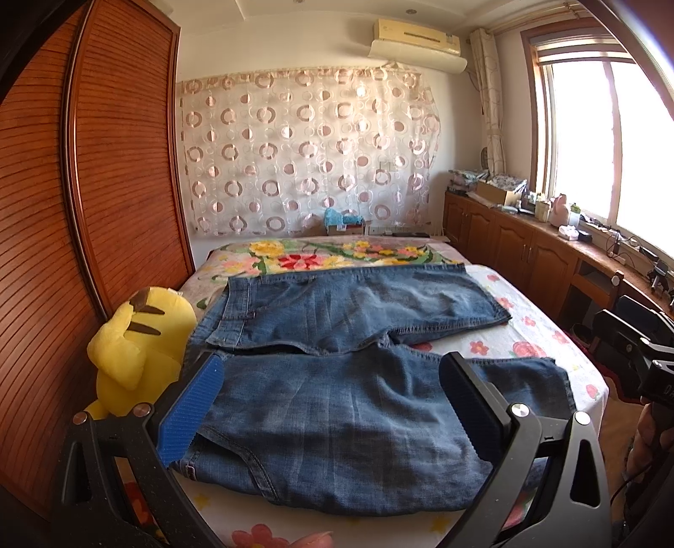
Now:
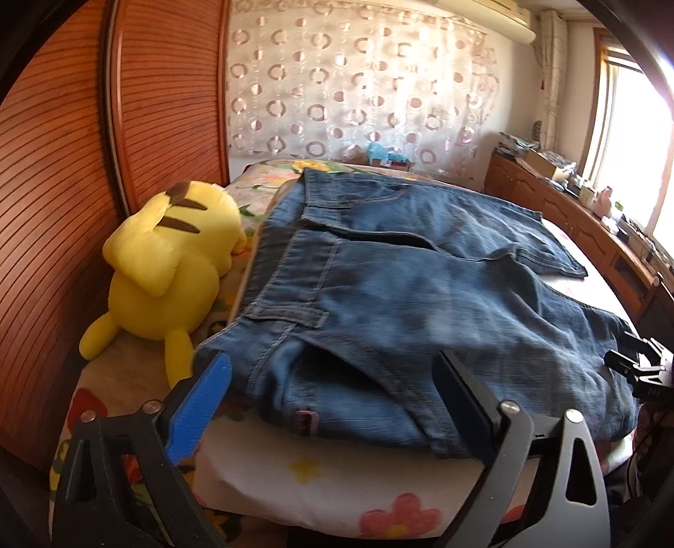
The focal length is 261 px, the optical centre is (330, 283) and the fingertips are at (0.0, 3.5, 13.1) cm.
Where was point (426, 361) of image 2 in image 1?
[262, 442]
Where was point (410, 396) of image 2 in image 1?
[253, 463]
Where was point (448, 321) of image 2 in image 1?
[283, 415]
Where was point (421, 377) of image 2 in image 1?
[262, 452]
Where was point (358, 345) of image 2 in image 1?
[216, 432]
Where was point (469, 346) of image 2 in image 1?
[294, 433]
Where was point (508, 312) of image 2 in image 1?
[361, 397]
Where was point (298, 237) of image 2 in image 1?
[200, 356]
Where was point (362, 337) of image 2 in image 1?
[220, 427]
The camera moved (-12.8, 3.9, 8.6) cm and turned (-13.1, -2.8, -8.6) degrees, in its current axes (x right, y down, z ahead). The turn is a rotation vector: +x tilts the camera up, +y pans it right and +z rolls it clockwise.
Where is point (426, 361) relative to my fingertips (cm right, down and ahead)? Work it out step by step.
Same point in image 1: (262, 442)
Lens distortion: too large to triangulate
Depth by eye ≈ 14.6 cm
Right of the camera ≈ 5.8 cm
Down from the camera ≈ 4.7 cm
Offset = (right, down, depth) - fingertips = (5.8, 4.7, 14.6) - (0.0, 3.5, 13.1) = (5.8, 1.2, 1.5) cm
Between the fingers? no
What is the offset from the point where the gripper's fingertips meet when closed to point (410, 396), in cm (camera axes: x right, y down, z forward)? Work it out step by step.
Same point in image 1: (253, 463)
Lens distortion: too large to triangulate
Depth by eye ≈ 13.7 cm
Right of the camera ≈ 4.7 cm
Down from the camera ≈ 6.6 cm
Offset = (right, down, depth) - fingertips = (4.7, 6.6, 13.7) - (0.0, 3.5, 13.1) = (4.7, 3.1, 0.6) cm
Between the fingers? no
